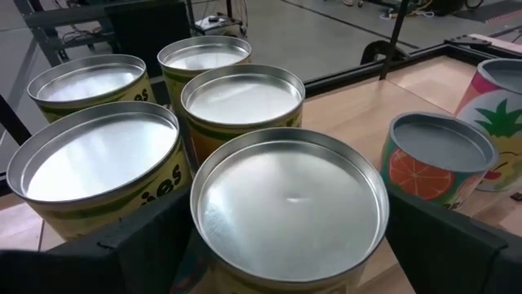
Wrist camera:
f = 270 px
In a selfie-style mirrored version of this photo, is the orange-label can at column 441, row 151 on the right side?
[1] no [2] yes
1
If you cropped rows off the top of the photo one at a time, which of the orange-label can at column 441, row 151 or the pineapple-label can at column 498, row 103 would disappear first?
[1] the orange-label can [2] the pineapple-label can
2
